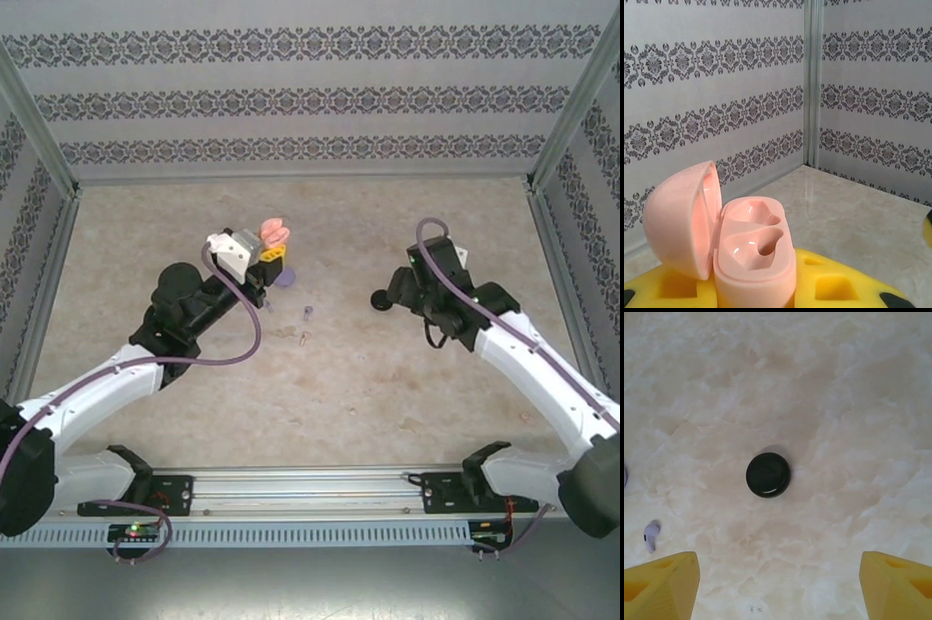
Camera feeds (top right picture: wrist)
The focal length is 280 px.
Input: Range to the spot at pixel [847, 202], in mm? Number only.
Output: 671
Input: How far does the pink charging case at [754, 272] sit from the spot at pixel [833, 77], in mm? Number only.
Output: 783
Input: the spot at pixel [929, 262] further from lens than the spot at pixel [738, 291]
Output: yes
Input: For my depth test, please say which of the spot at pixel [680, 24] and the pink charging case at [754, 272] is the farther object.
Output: spot at pixel [680, 24]
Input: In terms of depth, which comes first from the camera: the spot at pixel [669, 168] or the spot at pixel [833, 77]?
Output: spot at pixel [669, 168]
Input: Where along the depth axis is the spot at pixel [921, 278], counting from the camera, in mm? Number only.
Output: 459
